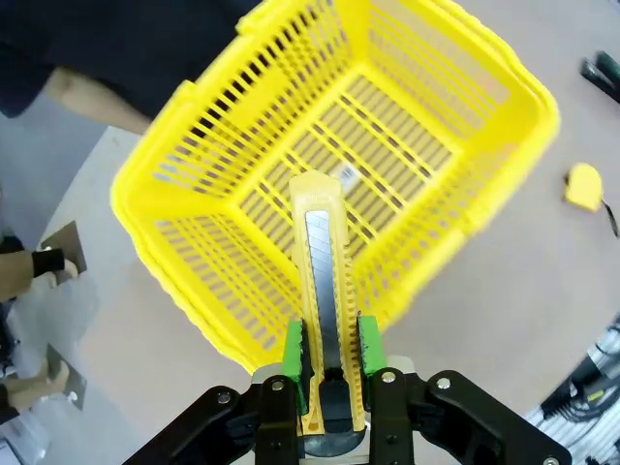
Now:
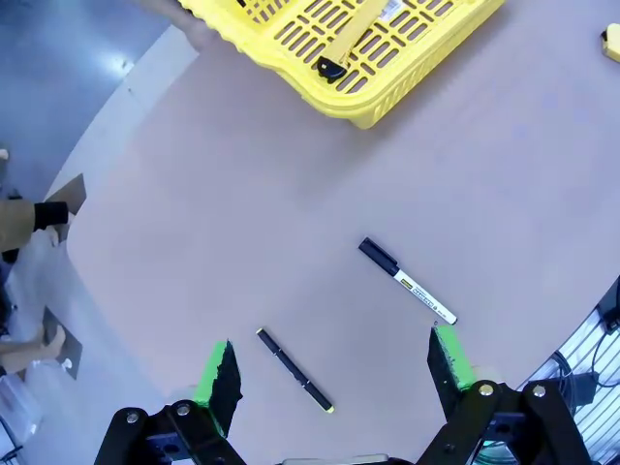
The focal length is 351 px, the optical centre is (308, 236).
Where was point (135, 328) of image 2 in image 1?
[148, 426]
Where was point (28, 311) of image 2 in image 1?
[31, 345]
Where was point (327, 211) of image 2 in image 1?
hidden
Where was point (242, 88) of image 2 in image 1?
hidden
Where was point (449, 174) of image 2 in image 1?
[390, 338]
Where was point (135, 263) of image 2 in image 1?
[142, 381]
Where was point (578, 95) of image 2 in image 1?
[524, 253]
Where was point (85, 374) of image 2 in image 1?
[91, 406]
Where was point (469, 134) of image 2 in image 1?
[410, 303]
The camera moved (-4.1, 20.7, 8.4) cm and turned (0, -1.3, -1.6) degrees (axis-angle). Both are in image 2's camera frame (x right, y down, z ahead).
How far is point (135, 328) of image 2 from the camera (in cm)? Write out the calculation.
Match in image 1: (148, 426)
Lens distortion: too large to triangulate
Depth ≈ 46.1 cm
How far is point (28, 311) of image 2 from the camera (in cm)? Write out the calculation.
Match in image 1: (31, 345)
Lens distortion: too large to triangulate
Depth ≈ 170.8 cm
